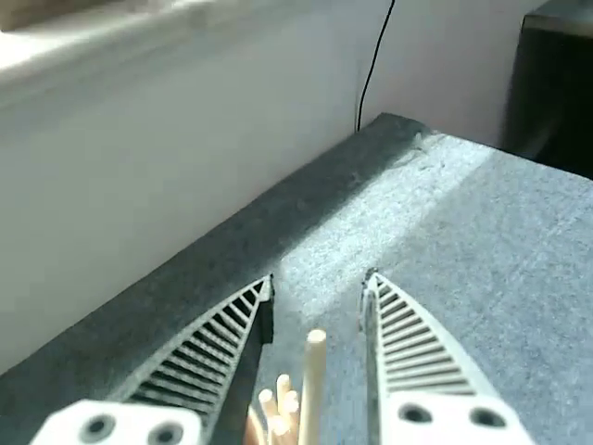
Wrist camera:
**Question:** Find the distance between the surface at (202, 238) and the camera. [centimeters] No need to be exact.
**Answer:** ~51cm

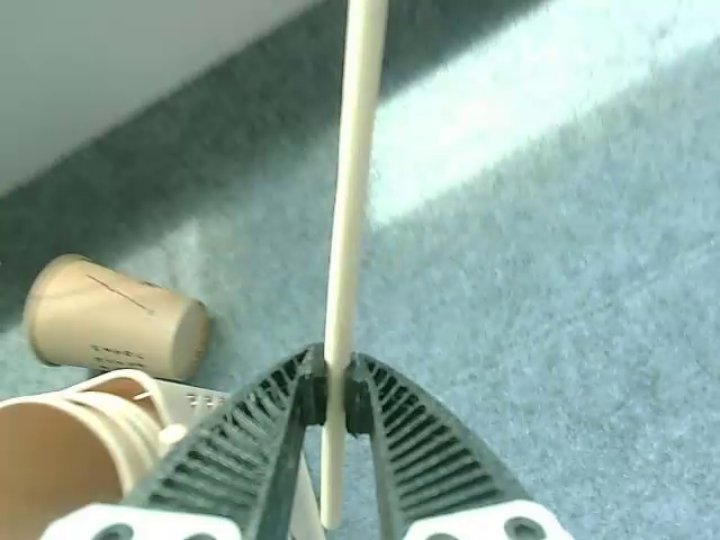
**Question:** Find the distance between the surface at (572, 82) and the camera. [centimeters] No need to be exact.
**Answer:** ~35cm

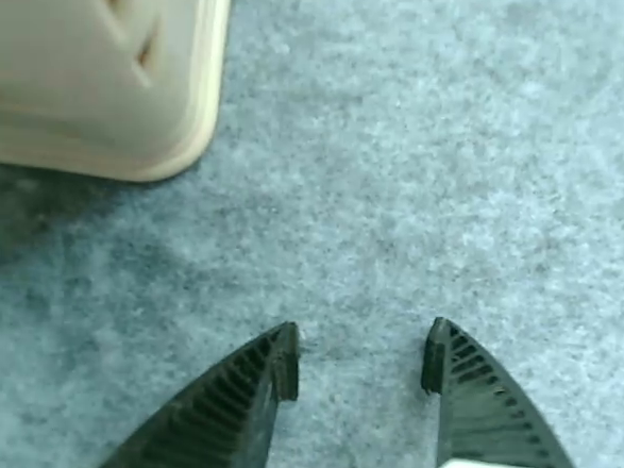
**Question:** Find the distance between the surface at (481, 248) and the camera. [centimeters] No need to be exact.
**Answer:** ~14cm

